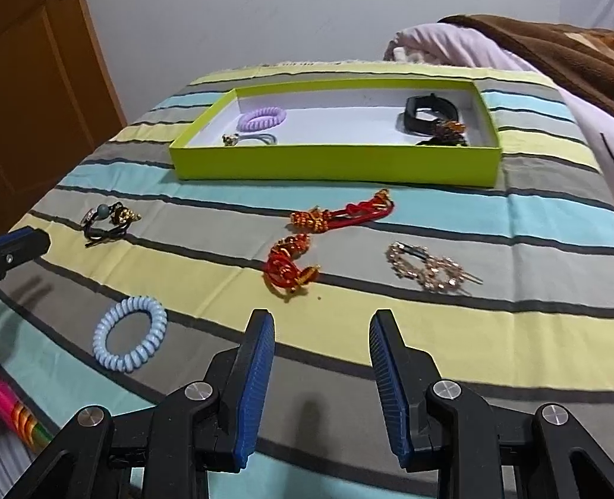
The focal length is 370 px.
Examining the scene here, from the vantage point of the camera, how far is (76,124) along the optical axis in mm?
1005

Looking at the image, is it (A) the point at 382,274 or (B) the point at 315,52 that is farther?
(B) the point at 315,52

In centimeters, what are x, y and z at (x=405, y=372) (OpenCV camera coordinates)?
(2.4, 3.1, 8.6)

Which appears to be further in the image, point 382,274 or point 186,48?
point 186,48

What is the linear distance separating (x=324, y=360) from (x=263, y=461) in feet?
0.197

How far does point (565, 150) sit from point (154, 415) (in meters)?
0.355

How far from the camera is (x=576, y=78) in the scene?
475 mm

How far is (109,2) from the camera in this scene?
1.009 meters

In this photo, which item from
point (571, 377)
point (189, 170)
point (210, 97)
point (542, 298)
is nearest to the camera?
point (571, 377)

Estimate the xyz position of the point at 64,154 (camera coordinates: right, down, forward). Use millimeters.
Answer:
(-878, -325, 1075)

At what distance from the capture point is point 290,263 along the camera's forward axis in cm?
21.6

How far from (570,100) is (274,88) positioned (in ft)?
1.428

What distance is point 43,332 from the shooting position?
21.3 cm

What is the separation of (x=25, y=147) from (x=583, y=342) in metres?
1.543

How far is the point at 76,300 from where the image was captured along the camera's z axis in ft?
0.768

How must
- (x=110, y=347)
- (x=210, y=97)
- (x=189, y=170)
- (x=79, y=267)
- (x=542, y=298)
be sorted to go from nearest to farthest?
(x=542, y=298), (x=110, y=347), (x=79, y=267), (x=189, y=170), (x=210, y=97)

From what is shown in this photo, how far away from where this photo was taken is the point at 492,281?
192mm

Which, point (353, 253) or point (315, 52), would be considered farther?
point (315, 52)

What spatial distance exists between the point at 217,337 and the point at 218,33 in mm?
1348

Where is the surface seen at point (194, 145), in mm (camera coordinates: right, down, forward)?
(-114, -103, 345)

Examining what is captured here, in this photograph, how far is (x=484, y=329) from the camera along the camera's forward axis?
0.172 m

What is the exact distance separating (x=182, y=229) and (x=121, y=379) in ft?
0.430

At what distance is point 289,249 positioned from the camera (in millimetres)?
228
